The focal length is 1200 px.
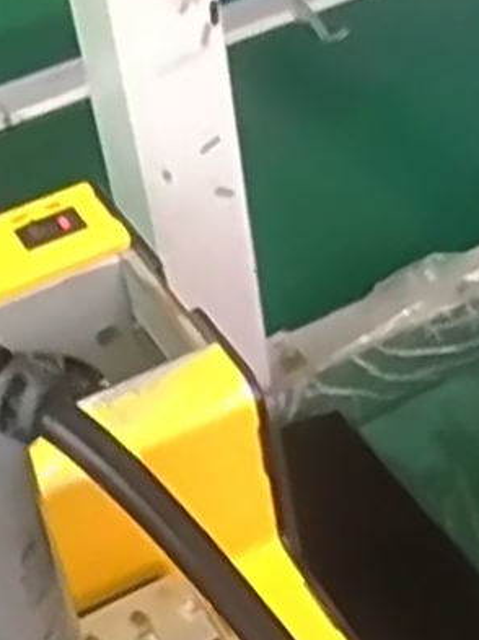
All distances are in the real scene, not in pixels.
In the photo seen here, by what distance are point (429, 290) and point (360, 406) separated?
0.07m

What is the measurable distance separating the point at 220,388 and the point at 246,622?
18.1 cm

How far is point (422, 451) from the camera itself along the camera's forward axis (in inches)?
19.11

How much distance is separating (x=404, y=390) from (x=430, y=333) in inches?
1.37

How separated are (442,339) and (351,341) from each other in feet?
0.13

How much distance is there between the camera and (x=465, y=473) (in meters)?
0.47

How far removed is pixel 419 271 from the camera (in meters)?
0.55

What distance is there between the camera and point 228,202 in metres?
0.46

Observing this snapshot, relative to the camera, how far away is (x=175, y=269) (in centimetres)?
45.3

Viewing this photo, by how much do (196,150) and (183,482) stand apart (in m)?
0.15

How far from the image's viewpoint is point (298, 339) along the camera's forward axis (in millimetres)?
554

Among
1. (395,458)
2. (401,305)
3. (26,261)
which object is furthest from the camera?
(401,305)

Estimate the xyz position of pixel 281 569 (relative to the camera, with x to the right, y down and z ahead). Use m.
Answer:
(0.012, 0.074, 0.352)

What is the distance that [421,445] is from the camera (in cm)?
48.9

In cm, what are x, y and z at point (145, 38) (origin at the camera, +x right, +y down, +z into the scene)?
(-3.2, -9.5, 40.7)

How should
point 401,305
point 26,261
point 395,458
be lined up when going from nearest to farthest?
1. point 26,261
2. point 395,458
3. point 401,305

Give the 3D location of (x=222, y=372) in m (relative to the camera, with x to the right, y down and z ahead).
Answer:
(-0.005, 0.014, 0.327)

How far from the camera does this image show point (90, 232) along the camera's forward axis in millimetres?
386

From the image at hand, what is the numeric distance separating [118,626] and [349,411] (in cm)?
20.9

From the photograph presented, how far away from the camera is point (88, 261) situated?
1.245 ft

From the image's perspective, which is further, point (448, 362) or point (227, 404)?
point (448, 362)

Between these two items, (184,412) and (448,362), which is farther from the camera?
(448,362)

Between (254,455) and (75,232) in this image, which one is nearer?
(254,455)
